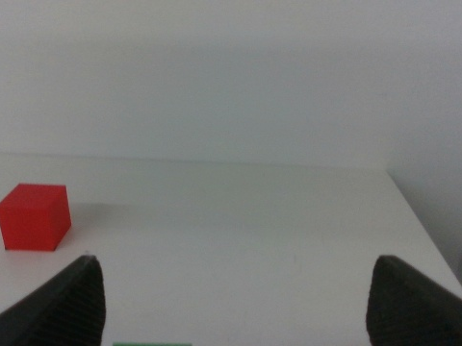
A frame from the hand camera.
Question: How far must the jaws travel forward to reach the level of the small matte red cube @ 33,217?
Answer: Roughly 0.280 m.

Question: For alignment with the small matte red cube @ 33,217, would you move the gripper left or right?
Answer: Should be left.

